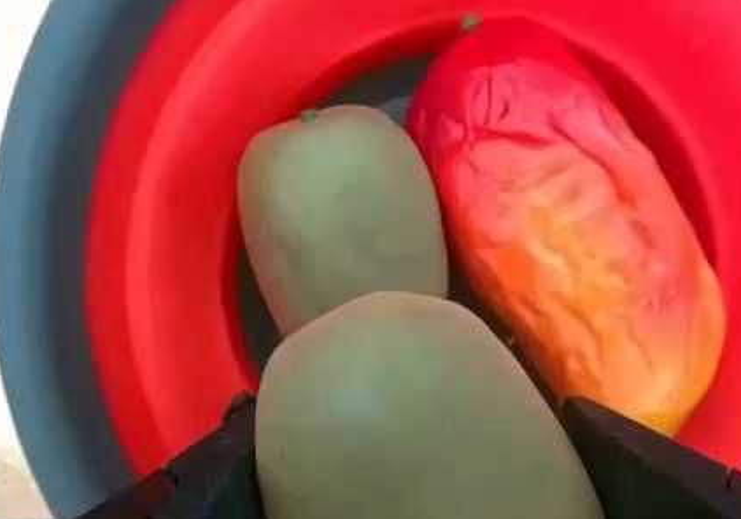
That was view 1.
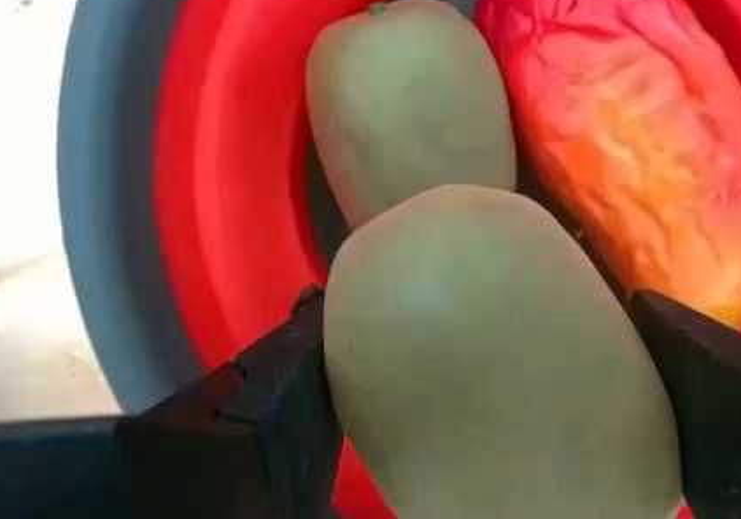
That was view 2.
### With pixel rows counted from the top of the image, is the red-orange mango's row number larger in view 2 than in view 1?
no

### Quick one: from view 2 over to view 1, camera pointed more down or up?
up

